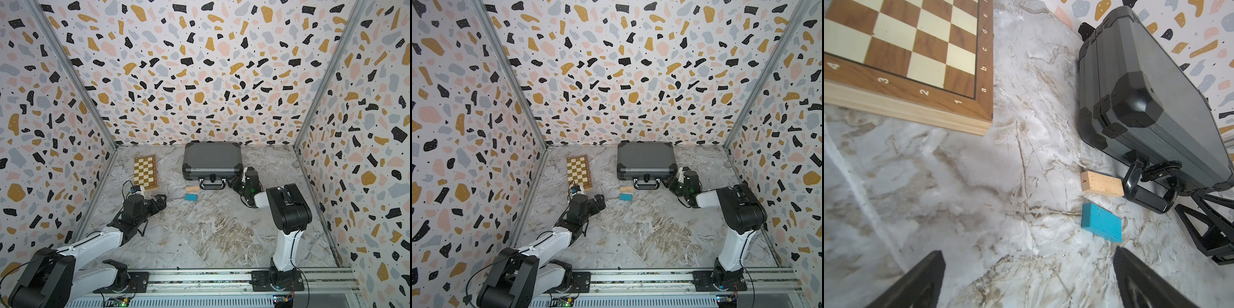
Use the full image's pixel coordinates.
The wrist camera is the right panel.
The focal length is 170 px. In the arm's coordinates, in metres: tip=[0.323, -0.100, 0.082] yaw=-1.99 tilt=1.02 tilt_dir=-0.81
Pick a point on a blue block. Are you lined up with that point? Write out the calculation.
Blue block: at (1101, 222)
Spot straight below the gripper: (986, 254)
Offset right in the picture ≈ 0.140 m
Offset up in the picture ≈ 0.032 m
Picture right, in the arm's axes = (cos(yaw), sin(yaw)) = (cos(-1.99), sin(-1.99)) = (-0.407, -0.913)
Picture up, in the arm's axes = (-sin(yaw), cos(yaw)) = (0.913, -0.407)
Move = offset right · picture right + offset up · picture up = 0.140 · (-0.407, -0.913) + 0.032 · (0.913, -0.407) = (-0.028, -0.141) m
Target = tip + move = (0.323, -0.100) + (-0.028, -0.141) = (0.295, -0.241) m
Length of the move = √((-0.028)² + (-0.141)²) = 0.144 m
Lined up (within 0.02 m)? 0.144 ≥ 0.02, so no
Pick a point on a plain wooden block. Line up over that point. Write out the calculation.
Plain wooden block: at (1101, 184)
Spot straight below the gripper: (986, 254)
Offset right in the picture ≈ 0.152 m
Offset up in the picture ≈ 0.080 m
Picture right, in the arm's axes = (cos(yaw), sin(yaw)) = (cos(-1.99), sin(-1.99)) = (-0.407, -0.913)
Picture up, in the arm's axes = (-sin(yaw), cos(yaw)) = (0.913, -0.407)
Move = offset right · picture right + offset up · picture up = 0.152 · (-0.407, -0.913) + 0.080 · (0.913, -0.407) = (0.011, -0.171) m
Target = tip + move = (0.323, -0.100) + (0.011, -0.171) = (0.334, -0.271) m
Length of the move = √(0.011² + (-0.171)²) = 0.171 m
Lined up before the move (within 0.02 m)? 0.171 ≥ 0.02, so no
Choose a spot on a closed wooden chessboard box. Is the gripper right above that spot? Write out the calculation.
Closed wooden chessboard box: at (906, 52)
Spot straight below the gripper: (986, 254)
Offset right in the picture ≈ -0.092 m
Offset up in the picture ≈ 0.138 m
Picture right, in the arm's axes = (cos(yaw), sin(yaw)) = (cos(-1.99), sin(-1.99)) = (-0.407, -0.913)
Picture up, in the arm's axes = (-sin(yaw), cos(yaw)) = (0.913, -0.407)
Move = offset right · picture right + offset up · picture up = -0.092 · (-0.407, -0.913) + 0.138 · (0.913, -0.407) = (0.163, 0.028) m
Target = tip + move = (0.323, -0.100) + (0.163, 0.028) = (0.486, -0.072) m
Length of the move = √(0.163² + 0.028²) = 0.165 m
Lined up (within 0.02 m)? 0.165 ≥ 0.02, so no
